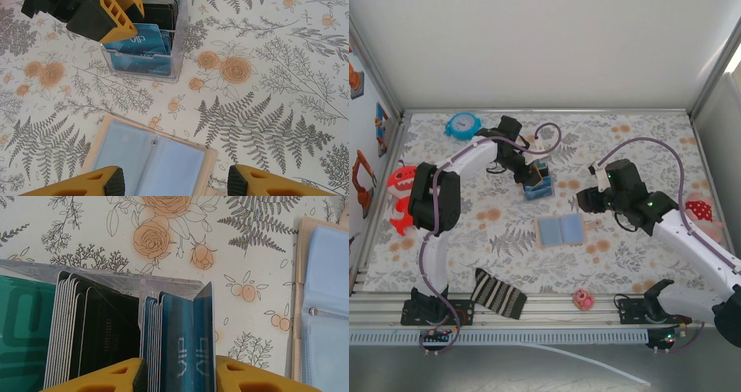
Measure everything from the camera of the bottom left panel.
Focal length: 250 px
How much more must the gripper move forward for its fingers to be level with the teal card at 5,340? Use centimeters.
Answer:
0.6cm more.
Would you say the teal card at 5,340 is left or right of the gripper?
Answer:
The teal card at 5,340? left.
